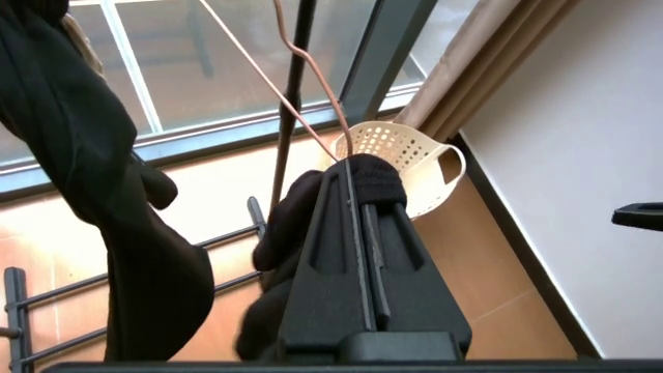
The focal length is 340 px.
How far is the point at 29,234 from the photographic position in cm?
109.5

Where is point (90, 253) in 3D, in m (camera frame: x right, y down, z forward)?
(-0.785, 0.220, 1.110)

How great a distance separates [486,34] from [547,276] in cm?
95.5

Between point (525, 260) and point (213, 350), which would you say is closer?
point (213, 350)

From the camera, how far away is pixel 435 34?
53.49 inches

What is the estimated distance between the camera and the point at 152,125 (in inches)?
49.69

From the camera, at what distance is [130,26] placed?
0.89 metres

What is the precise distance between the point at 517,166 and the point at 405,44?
2.245 ft

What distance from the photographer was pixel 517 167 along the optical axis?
4.377ft

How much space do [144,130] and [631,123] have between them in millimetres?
1569

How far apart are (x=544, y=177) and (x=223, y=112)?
1.25 meters

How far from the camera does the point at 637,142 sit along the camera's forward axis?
0.94 m

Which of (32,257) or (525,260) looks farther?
(525,260)

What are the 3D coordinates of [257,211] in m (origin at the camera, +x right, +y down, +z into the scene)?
(-0.261, 0.092, 1.251)

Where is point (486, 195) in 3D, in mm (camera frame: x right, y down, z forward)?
(706, 37, 1510)

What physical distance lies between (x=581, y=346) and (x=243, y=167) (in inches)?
57.40

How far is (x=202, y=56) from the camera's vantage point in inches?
42.03

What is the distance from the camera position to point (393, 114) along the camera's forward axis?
1644mm

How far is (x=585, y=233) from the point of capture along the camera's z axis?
3.759 ft

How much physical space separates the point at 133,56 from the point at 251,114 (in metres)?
0.51
